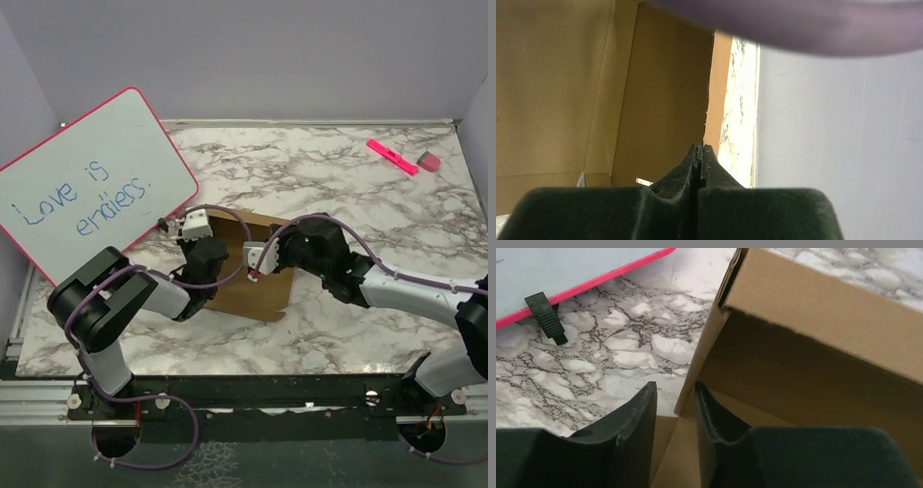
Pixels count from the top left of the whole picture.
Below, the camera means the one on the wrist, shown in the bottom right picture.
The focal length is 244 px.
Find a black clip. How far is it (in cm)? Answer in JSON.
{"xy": [546, 318], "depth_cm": 16.9}
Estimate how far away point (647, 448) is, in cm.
10.5
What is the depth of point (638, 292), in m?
0.225
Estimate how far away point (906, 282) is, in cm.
28.1
